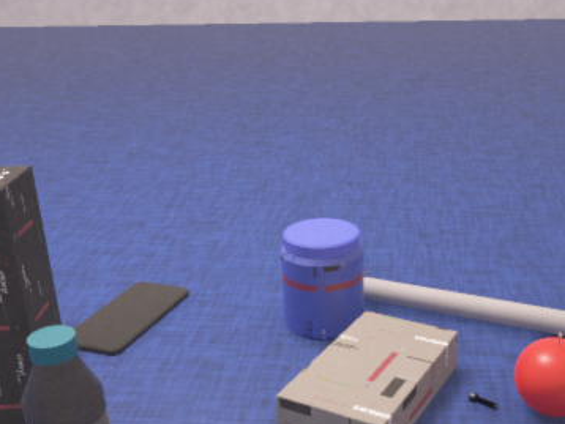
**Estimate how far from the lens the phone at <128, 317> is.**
0.825 m

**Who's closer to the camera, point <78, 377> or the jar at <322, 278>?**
Point <78, 377>

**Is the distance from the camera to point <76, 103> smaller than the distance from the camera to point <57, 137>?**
No

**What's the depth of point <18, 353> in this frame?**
0.622 m

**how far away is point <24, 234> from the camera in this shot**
0.611 m

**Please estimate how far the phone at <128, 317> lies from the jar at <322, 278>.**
0.225 m

